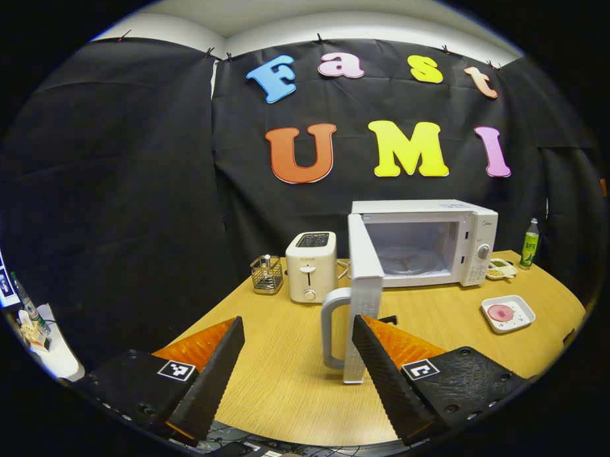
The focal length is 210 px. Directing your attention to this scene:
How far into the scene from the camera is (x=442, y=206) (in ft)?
1.564

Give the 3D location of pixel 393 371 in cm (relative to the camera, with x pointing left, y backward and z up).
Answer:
(-4.1, -6.9, -7.4)

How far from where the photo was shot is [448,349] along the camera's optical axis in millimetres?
253

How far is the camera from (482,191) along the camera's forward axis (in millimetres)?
673

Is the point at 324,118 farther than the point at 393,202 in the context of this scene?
Yes

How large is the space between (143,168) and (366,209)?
759 millimetres

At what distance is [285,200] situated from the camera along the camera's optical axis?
2.767 ft

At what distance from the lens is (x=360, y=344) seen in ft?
0.401

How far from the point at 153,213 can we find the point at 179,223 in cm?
11.6

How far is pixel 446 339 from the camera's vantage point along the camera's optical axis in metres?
0.280

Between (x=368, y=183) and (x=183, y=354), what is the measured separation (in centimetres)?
83.1

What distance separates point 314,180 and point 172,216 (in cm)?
57.6

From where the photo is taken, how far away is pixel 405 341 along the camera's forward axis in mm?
97

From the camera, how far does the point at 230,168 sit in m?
0.828

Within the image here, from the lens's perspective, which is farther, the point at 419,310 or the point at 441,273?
the point at 441,273

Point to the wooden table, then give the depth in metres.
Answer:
[279, 385], 0.241 metres

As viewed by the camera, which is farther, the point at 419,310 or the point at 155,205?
the point at 155,205

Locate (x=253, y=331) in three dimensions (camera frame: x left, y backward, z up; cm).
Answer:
(10.8, -38.5, -24.7)
